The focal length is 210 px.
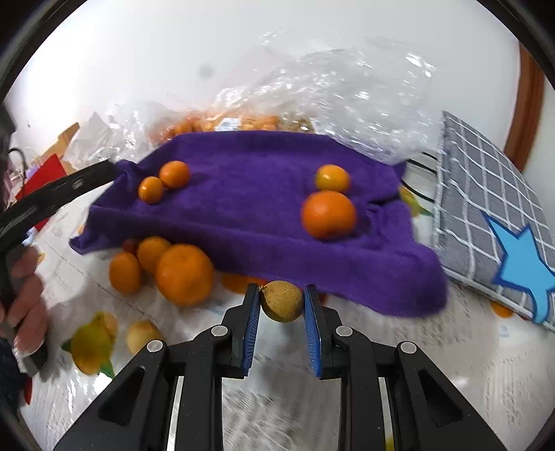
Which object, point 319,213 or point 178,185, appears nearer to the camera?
point 319,213

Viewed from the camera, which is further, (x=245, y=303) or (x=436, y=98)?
(x=436, y=98)

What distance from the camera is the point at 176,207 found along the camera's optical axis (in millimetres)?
215

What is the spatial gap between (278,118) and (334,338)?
38.1 cm

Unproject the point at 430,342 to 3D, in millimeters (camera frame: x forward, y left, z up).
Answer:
(109, -104, -74)

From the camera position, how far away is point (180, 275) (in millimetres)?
121

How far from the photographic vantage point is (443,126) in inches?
9.72

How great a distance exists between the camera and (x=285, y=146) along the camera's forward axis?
28.2 cm

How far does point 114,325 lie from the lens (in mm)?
121

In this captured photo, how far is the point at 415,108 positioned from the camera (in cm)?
19.8

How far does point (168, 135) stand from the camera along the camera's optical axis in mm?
367

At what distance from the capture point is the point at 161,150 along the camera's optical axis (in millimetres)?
282

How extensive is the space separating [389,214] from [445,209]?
3.19 inches

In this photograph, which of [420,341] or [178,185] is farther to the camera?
[178,185]

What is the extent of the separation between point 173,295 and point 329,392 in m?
0.114

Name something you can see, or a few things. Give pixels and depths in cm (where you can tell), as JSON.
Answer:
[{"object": "purple towel", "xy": [250, 208], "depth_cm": 20.8}, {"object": "blue star", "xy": [496, 222]}, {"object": "large orange", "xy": [329, 214], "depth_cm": 15.2}, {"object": "small tan-yellow round fruit", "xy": [282, 301], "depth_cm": 10.6}]

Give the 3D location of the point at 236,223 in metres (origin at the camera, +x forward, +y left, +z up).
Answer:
(0.194, 0.042, 0.012)

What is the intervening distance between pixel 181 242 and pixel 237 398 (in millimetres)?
116
